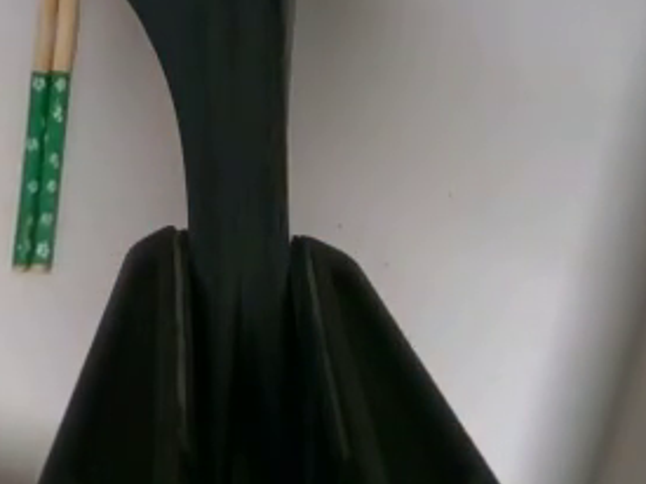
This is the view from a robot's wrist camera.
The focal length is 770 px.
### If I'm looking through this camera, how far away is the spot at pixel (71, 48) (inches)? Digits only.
10.7

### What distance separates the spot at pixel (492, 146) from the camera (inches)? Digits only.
12.0

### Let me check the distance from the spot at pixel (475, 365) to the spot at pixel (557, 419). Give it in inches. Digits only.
1.5

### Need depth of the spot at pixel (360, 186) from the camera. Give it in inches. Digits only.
11.7

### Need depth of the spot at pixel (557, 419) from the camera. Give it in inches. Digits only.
12.1

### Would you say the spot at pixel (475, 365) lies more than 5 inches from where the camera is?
yes

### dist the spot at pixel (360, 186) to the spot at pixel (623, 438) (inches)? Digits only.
5.1

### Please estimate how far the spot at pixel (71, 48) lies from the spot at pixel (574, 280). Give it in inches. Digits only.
8.1

